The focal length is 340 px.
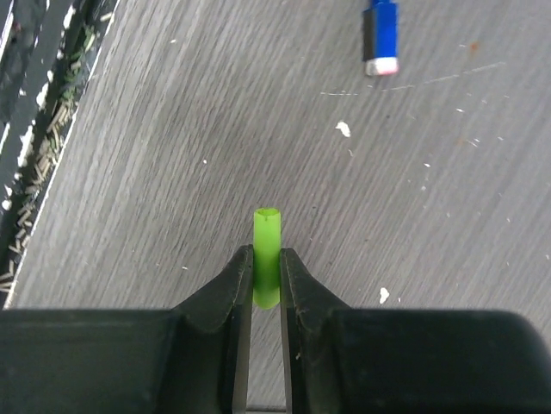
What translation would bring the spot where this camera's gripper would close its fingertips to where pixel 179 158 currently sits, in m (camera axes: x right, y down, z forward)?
(-0.040, -0.042, 0.008)

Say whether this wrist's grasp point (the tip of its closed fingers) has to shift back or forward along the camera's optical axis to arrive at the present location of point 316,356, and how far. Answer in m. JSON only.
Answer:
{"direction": "back", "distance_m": 0.099}

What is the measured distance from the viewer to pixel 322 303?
3.21 inches

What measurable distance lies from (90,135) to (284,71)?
92 millimetres

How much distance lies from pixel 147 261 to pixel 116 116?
70mm

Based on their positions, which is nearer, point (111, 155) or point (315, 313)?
point (315, 313)

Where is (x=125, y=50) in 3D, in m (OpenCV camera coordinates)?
(-0.061, -0.067, 0.140)

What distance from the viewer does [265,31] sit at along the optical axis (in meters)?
0.15

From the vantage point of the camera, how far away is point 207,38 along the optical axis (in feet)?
0.48

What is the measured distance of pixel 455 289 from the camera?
0.23 meters

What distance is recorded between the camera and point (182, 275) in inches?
6.85

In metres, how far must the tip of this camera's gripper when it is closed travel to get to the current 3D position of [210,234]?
0.04

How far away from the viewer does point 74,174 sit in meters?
0.15

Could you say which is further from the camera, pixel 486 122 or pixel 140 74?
pixel 486 122

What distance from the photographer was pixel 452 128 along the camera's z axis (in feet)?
0.62

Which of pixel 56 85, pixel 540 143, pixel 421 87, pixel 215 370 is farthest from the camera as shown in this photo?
pixel 540 143

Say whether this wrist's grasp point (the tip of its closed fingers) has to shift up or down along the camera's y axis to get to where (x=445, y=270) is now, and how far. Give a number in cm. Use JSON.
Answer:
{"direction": "down", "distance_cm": 2.1}

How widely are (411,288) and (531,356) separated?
19.9cm

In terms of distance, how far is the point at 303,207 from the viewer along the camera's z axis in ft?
0.59

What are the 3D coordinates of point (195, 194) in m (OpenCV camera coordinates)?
(-0.036, -0.008, 0.164)

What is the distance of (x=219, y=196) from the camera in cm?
16.7

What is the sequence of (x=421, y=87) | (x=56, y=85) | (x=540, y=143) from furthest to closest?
(x=540, y=143) > (x=421, y=87) > (x=56, y=85)

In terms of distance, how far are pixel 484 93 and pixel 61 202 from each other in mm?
226

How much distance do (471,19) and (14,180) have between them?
0.764ft

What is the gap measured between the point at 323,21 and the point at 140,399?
168 mm

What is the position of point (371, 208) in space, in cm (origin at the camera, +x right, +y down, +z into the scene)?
(5.7, -0.1, 19.1)

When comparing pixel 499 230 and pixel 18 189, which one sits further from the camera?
pixel 499 230
